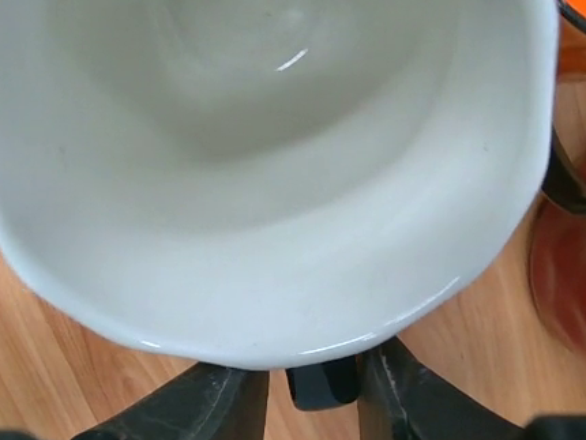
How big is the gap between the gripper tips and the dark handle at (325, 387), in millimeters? 25
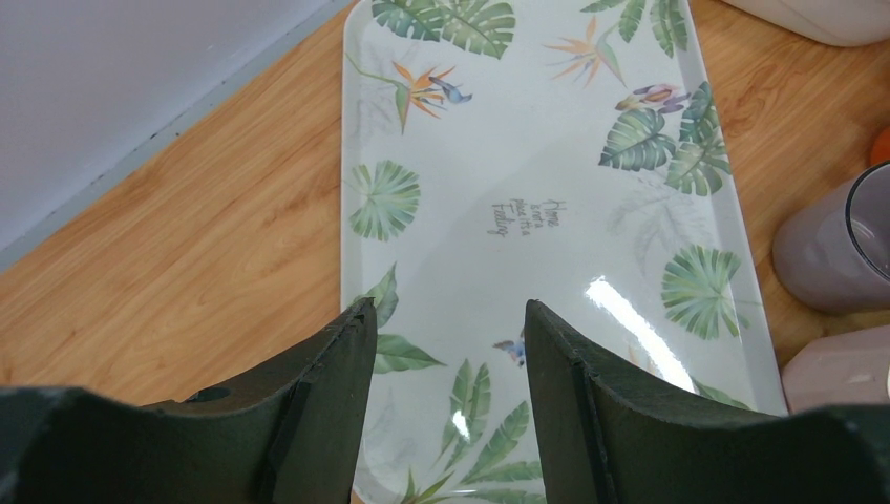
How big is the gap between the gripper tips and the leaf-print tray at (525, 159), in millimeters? 258
